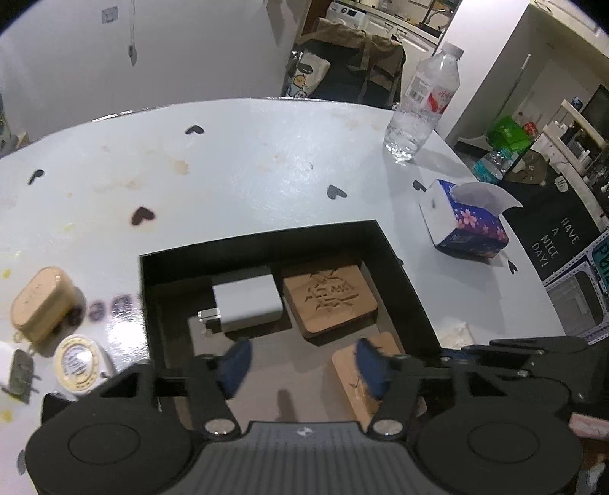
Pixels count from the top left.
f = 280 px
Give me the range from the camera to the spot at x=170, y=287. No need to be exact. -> Maybe 8 in.
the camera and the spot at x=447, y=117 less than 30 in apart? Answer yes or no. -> no
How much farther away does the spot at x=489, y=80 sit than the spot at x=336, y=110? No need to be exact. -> Estimated 22 in.
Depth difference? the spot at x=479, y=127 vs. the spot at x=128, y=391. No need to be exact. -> That's about 50 in.
